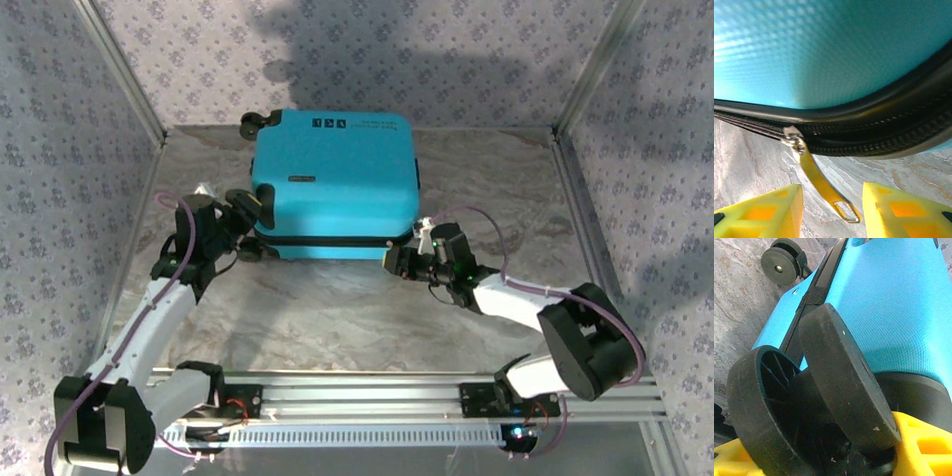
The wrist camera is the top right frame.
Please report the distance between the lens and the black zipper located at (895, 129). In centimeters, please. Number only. 6.2
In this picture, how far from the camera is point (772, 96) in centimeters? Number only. 6.2
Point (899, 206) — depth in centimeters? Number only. 7.2
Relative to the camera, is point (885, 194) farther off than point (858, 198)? No.
